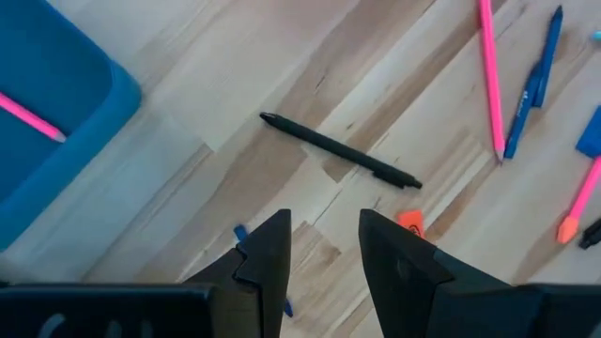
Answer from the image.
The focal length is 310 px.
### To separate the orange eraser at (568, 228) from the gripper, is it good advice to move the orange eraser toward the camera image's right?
yes

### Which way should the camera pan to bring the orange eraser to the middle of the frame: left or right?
right

